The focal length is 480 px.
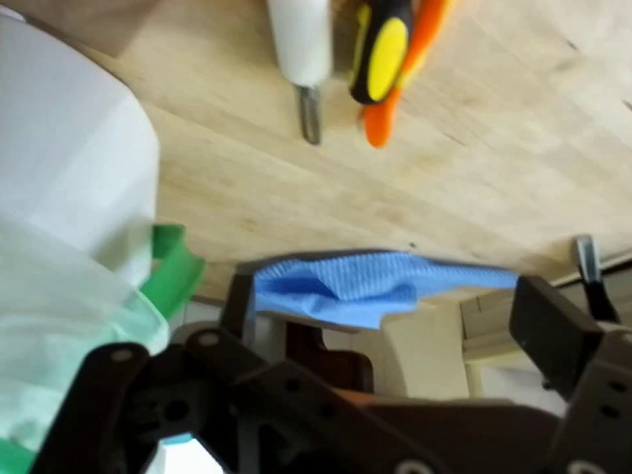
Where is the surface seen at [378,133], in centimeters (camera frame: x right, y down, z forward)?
(4.0, -6.8, 32.0)

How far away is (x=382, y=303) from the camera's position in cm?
57.0

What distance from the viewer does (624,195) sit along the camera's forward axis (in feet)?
1.381

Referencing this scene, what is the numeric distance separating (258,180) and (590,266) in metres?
0.363

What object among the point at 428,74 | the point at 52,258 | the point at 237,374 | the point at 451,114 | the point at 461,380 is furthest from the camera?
the point at 461,380

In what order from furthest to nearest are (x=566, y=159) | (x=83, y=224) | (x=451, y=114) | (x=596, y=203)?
1. (x=596, y=203)
2. (x=566, y=159)
3. (x=451, y=114)
4. (x=83, y=224)

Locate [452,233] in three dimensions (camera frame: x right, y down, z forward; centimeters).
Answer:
(13.5, -0.4, 48.7)

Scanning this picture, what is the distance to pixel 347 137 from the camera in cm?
34.4

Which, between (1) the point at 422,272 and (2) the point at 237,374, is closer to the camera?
(2) the point at 237,374

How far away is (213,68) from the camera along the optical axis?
0.922 ft

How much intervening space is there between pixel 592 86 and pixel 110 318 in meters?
0.302

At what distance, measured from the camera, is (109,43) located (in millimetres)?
259

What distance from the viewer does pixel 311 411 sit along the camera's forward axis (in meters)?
0.085

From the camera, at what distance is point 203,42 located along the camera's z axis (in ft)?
0.863

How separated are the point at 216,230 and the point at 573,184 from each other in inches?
12.48

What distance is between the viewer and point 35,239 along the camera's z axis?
18.1 centimetres

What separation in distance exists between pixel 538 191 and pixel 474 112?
0.130 meters

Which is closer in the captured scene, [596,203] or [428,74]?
[428,74]

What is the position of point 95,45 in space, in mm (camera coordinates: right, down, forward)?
(-121, -105, 260)

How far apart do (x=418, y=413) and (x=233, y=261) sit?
18.44 inches

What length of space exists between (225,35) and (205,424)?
213 mm

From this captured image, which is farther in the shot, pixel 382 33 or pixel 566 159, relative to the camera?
pixel 566 159

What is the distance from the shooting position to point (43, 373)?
0.151 metres
